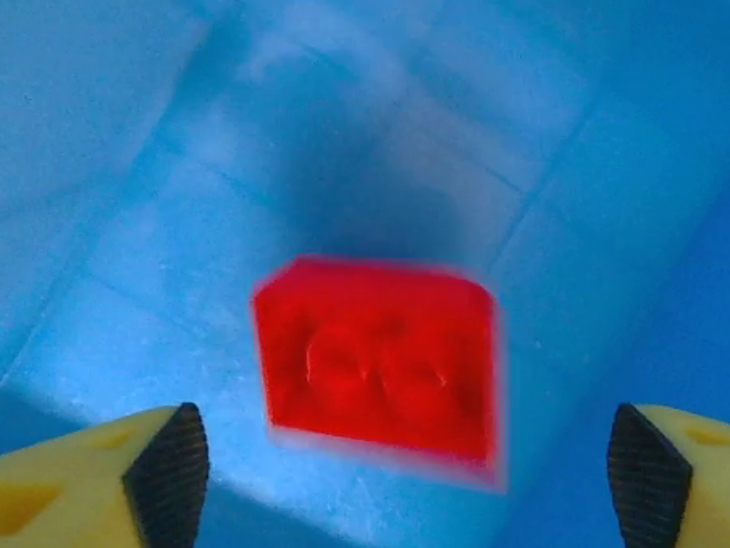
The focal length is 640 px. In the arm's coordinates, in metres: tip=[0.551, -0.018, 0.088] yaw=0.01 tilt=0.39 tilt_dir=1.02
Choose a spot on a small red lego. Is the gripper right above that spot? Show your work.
Small red lego: pixel (375, 351)
Where the gripper would land: (376, 368)
Error right in the picture: about 0.000 m
Error up in the picture: about 0.004 m
Picture right, in the arm's axes = (cos(yaw), sin(yaw)) = (cos(0.01), sin(0.01)) = (1.000, 0.010)
Picture up, in the arm's axes = (-sin(yaw), cos(yaw)) = (-0.010, 1.000)
Move = error right * picture right + error up * picture up = 0.000 * (1.000, 0.010) + 0.004 * (-0.010, 1.000) = (0.000, 0.004) m
New position = tip + move = (0.551, -0.018) + (0.000, 0.004) = (0.551, -0.014) m
Length of the move = sqrt(0.000^2 + 0.004^2) = 0.004 m
Lined up (within 0.02 m)? 0.004 < 0.02, so yes
